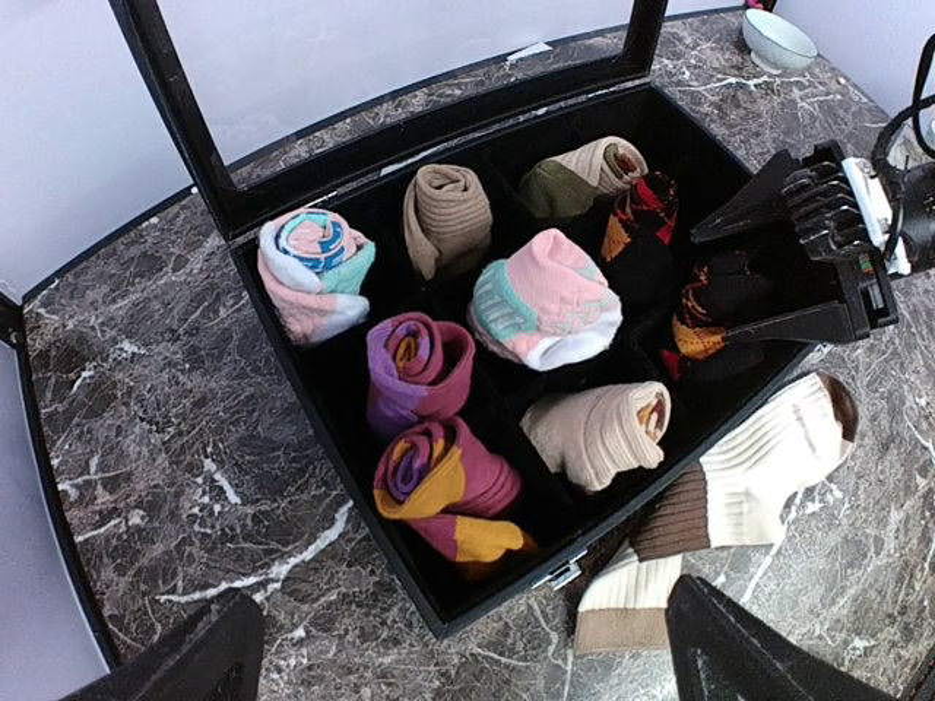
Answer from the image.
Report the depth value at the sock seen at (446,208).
11.0 in
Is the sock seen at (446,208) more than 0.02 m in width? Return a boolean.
True
